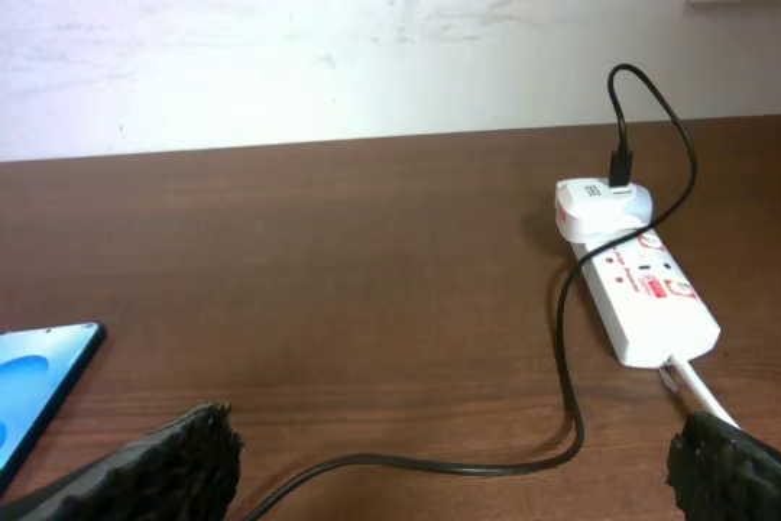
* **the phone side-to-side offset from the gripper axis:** 277 millimeters left
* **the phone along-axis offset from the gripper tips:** 183 millimeters
